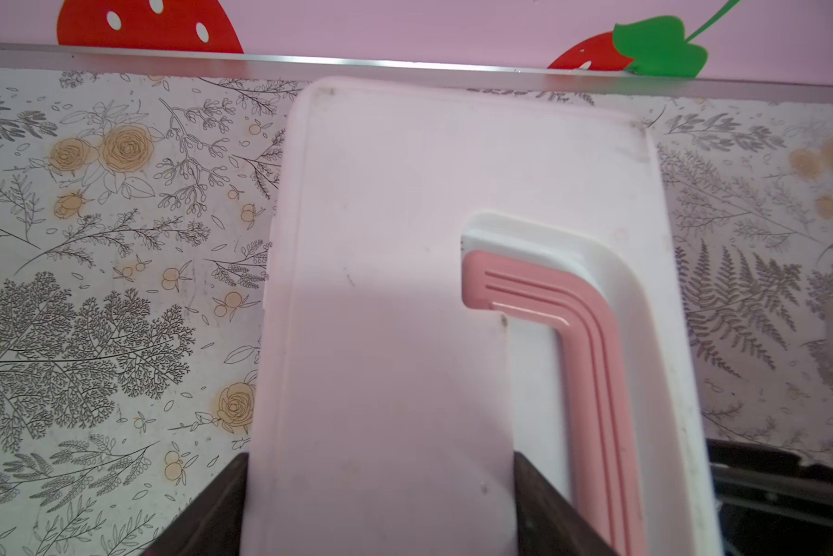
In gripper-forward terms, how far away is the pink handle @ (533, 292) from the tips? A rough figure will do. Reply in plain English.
1 in more.
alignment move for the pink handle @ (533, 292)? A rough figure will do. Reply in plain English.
That's 2 in to the right and 2 in up.
